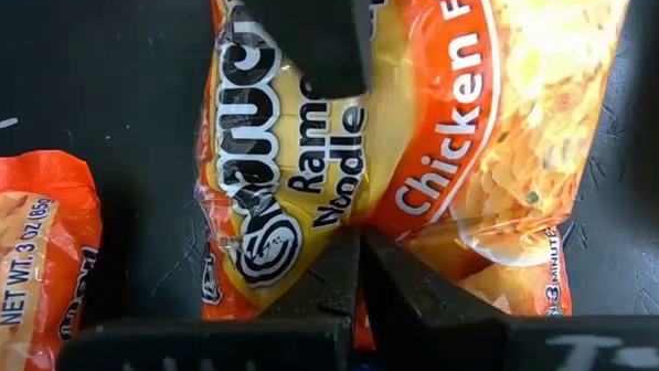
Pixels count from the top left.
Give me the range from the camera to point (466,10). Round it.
8cm.
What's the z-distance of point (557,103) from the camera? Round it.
9cm.
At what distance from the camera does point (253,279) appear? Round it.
9cm.
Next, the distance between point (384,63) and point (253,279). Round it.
6cm.
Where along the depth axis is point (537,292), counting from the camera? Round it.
9cm.
